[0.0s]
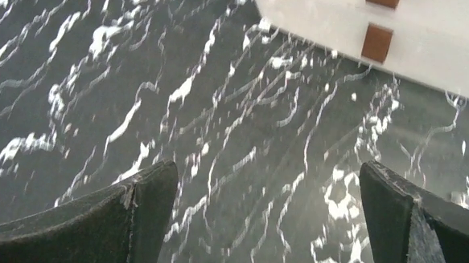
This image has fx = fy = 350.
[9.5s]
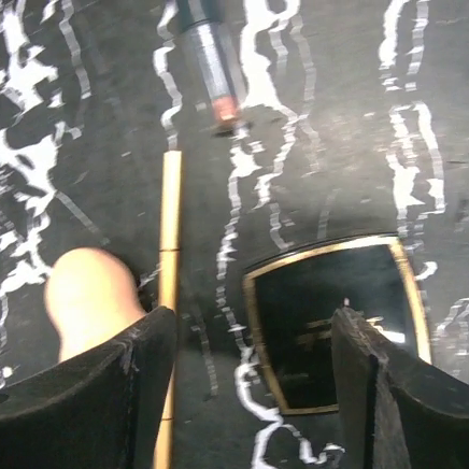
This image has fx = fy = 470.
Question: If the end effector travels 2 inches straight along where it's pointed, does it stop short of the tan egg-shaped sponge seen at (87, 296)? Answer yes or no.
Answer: no

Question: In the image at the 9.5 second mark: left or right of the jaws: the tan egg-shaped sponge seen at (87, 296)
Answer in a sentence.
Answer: Aligning the TCP with the tan egg-shaped sponge seen at (87, 296) requires a shift to the left.

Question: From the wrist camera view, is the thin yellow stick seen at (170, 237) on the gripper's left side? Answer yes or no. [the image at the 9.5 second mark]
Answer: yes

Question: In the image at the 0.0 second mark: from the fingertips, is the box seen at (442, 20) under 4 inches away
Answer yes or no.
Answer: no

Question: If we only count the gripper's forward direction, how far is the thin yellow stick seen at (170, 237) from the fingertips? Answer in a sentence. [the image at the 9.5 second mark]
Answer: Depth-wise, along the approach, the thin yellow stick seen at (170, 237) lies in front of the fingers by 1.9 inches.

